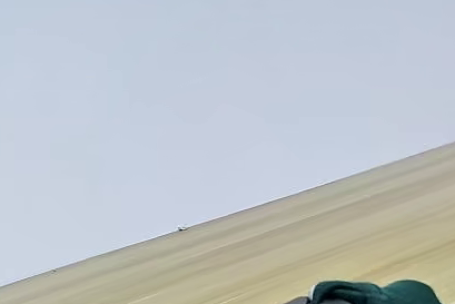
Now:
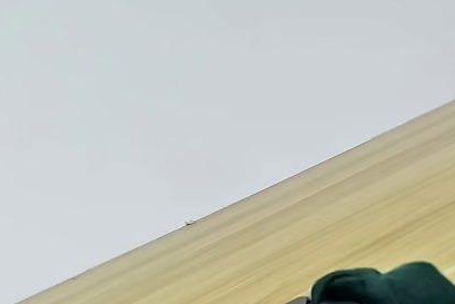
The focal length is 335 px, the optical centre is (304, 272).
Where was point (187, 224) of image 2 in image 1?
[180, 229]
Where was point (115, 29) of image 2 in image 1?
[138, 33]
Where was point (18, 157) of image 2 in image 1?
[22, 142]
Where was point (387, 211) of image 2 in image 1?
[380, 245]
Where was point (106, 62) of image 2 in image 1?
[124, 63]
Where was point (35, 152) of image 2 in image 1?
[40, 139]
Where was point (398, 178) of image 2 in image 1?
[393, 214]
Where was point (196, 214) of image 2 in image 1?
[192, 219]
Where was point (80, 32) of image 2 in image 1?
[103, 31]
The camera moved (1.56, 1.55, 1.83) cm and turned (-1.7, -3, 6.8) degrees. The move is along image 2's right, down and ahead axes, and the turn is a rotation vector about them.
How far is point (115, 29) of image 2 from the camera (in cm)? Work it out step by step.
Same point in image 1: (138, 33)
Lens distortion: small
Corrected for the turn = (138, 33) rotated by (1.7, 3, -6.8) degrees = (129, 45)
Shift in y = 45 - 29 = 16 px
Pixels from centre = 45 - 272 = -227 px
Depth = (focal length · move down - pixels from centre · move ahead) / shift = (335 · 1.55 - (-227) · 1.83) / 16 = (519.25 - (-415.41)) / 16 = 934.66 / 16 = 58.4 cm
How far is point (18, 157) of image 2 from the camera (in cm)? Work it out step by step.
Same point in image 1: (22, 142)
Lens distortion: small
Corrected for the turn = (22, 142) rotated by (1.7, 3, -6.8) degrees = (35, 169)
Shift in x = 35 - 18 = 17 px
Pixels from centre = 35 - 304 = -269 px
Depth = (focal length · move right - pixels from centre · move ahead) / shift = (335 · 1.56 - (-269) · 1.83) / 17 = (522.6 - (-492.27)) / 17 = 1014.87 / 17 = 59.7 cm
